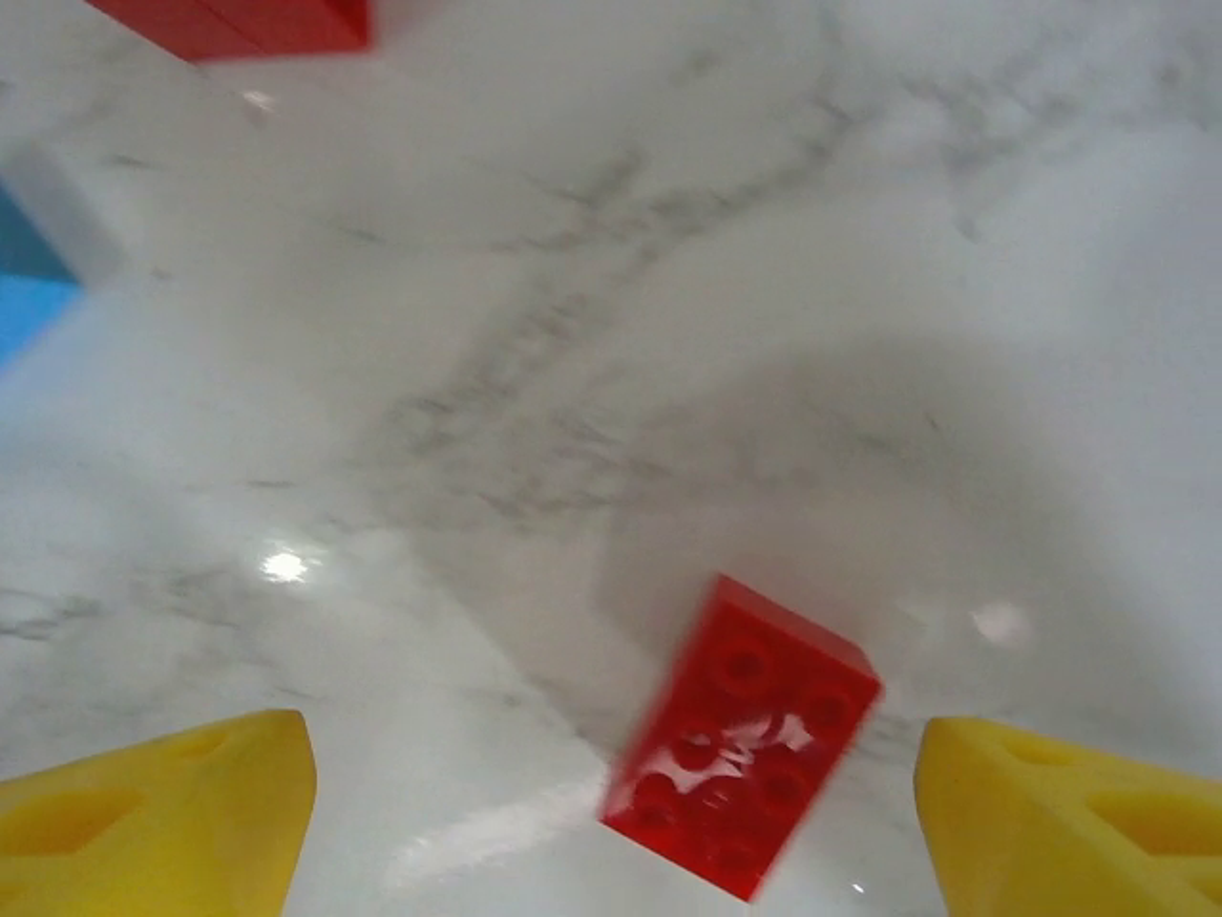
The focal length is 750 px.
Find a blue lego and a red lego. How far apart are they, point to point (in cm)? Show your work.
Blue lego: at (41, 285), depth ~ 14.5 cm
Red lego: at (766, 702), depth ~ 12.8 cm
Offset across the image ~ 15.7 cm
Depth offset = 14.5 - 12.8 = 1.7 cm
Straight-line distance = sqrt(offset across the image**2 + depth offset**2) = sqrt(15.7**2 + 1.7**2) = 15.8 cm
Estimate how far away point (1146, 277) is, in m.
0.132
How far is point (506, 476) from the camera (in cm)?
14.9
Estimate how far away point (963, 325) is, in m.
0.137
